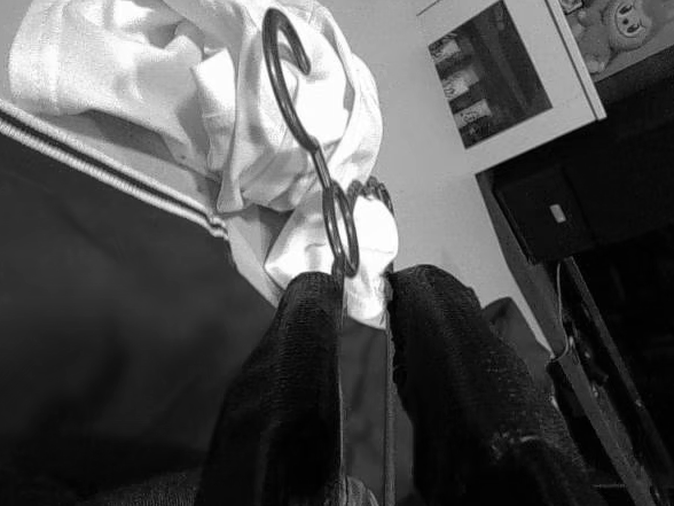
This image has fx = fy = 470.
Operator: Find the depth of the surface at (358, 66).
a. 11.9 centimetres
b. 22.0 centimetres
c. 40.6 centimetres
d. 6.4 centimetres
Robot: b.
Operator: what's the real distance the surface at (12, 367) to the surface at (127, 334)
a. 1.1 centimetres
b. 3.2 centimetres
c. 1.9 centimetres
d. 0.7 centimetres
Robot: b.
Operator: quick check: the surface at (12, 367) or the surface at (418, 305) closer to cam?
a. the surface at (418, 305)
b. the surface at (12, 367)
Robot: a.
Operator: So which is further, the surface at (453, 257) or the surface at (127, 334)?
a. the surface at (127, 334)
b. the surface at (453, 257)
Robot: b.
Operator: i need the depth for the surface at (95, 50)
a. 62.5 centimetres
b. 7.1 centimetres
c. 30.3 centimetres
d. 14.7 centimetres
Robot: d.
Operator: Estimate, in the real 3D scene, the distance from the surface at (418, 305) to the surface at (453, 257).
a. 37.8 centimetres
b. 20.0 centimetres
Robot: a.
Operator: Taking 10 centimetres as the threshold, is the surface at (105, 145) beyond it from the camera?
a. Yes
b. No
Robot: a.
